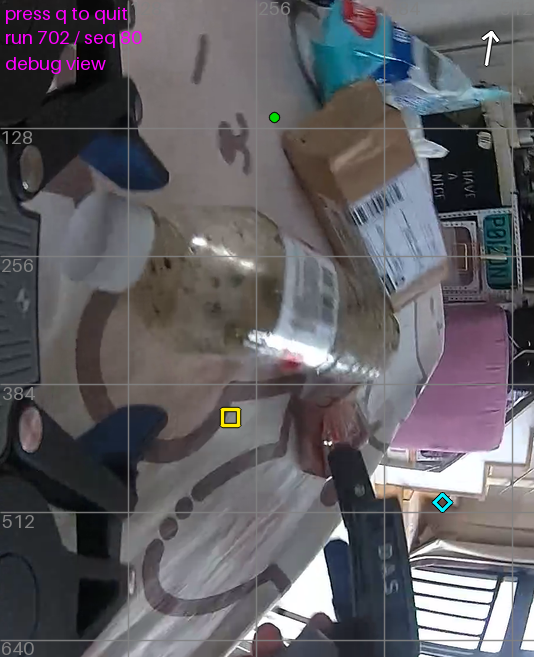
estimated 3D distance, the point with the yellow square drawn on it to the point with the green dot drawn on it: 0.17 m
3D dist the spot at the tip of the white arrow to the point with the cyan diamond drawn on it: 3.04 m
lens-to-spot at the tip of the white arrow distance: 1.75 m
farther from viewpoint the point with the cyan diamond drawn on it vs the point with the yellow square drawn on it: the point with the cyan diamond drawn on it
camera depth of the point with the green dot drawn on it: 0.24 m
